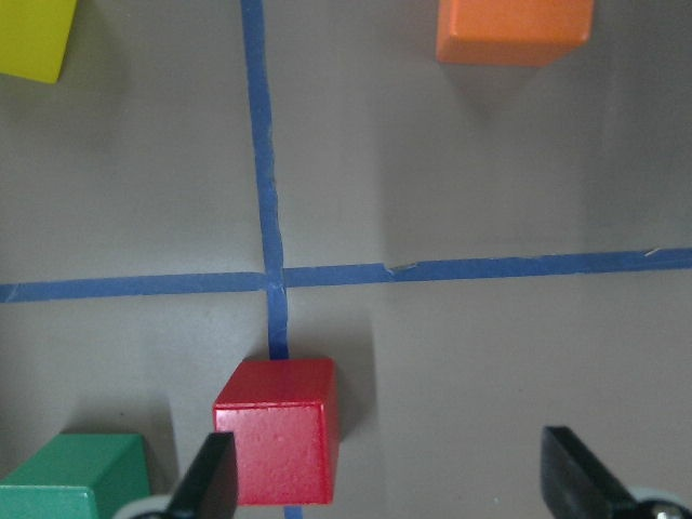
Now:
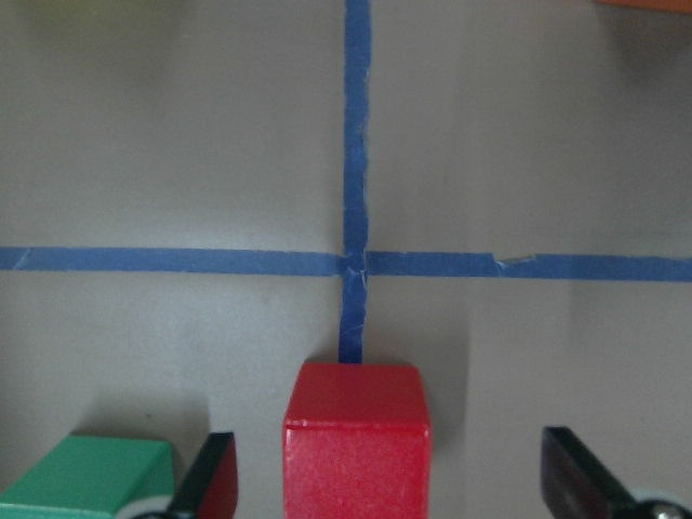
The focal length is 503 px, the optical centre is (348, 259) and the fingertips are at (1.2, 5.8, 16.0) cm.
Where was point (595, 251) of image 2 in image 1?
[464, 256]
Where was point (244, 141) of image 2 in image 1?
[179, 188]
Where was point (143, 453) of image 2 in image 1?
[118, 443]
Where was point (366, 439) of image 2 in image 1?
[278, 414]
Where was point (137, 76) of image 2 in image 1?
[91, 143]
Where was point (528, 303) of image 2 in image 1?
[415, 301]
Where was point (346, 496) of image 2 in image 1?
[265, 463]
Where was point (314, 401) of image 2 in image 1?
[240, 388]
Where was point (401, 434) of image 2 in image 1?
[303, 408]
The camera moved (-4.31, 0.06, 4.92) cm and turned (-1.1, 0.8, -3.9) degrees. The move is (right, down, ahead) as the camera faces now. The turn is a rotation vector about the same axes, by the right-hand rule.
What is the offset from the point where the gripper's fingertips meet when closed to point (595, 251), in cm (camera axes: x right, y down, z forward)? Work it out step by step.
Match in image 1: (464, 256)
Lens distortion: small
Without the rotation = (464, 256) rotated by (1.1, -0.8, 3.9) degrees = (457, 254)
Shift in x = 457 - 595 = -138 px
Pixels from centre = 457 - 348 = 109 px
Depth = (focal length · move right - pixels from centre · move ahead) / shift = (503 · (-4.31) - 109 · 4.92) / (-138) = (-2167.93 - 536.28) / (-138) = -2704.21 / (-138) = 19.6 cm
Right of the camera = (x - centre x) · depth / focal length = (595 - 348) · 19.6 / 503 = 9.6 cm
Down from the camera = (y - centre y) · depth / focal length = (251 - 259) · 19.6 / 503 = -0.3 cm
From the fingertips = (right, down, depth) - fingertips = (9.6, -0.3, 19.6) - (1.2, 5.8, 16.0) = (8.4, -6.1, 3.6) cm
Between the fingers? no
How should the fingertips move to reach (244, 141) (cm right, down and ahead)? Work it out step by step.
Match in image 1: (179, 188)
Lens distortion: small
Without the rotation = (179, 188) rotated by (1.1, -0.8, 3.9) degrees = (176, 166)
Shift in x = 176 - 244 = -68 px
Pixels from centre = 176 - 348 = -172 px
Depth = (focal length · move right - pixels from centre · move ahead) / shift = (503 · (-4.31) - (-172) · 4.92) / (-68) = (-2167.93 - (-846.24)) / (-68) = -1321.69 / (-68) = 19.4 cm
Right of the camera = (x - centre x) · depth / focal length = (244 - 348) · 19.4 / 503 = -4.0 cm
Down from the camera = (y - centre y) · depth / focal length = (141 - 259) · 19.4 / 503 = -4.6 cm
From the fingertips = (right, down, depth) - fingertips = (-4.0, -4.6, 19.4) - (1.2, 5.8, 16.0) = (-5.2, -10.4, 3.4) cm
Between the fingers? no
